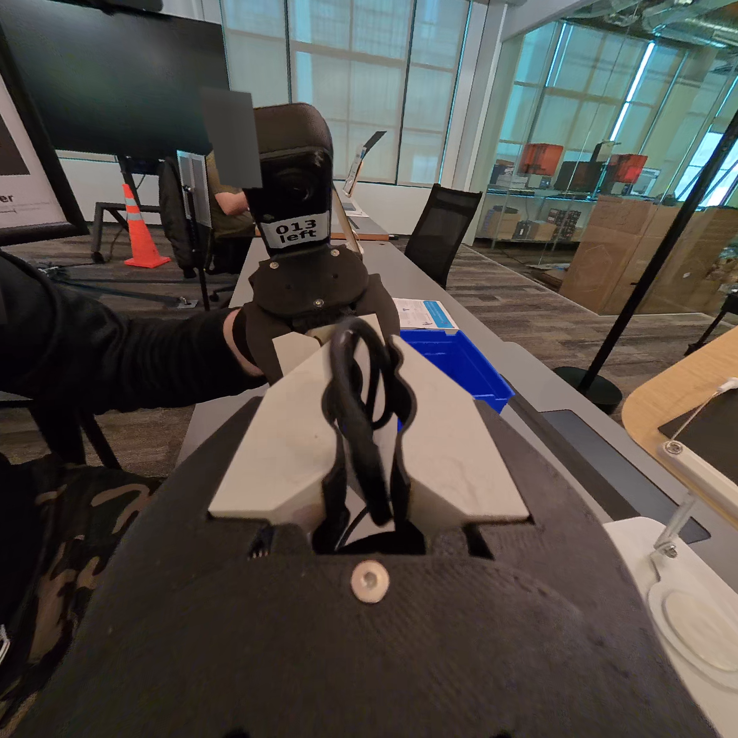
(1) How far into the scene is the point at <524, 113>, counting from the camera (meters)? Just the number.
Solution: 4.282
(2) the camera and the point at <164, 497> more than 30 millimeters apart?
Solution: yes
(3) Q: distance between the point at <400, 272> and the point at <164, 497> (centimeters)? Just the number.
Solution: 136.6
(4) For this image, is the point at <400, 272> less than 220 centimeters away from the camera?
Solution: yes
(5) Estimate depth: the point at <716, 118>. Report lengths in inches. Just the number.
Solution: 147.7
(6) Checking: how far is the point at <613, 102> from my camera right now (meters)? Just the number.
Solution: 4.325
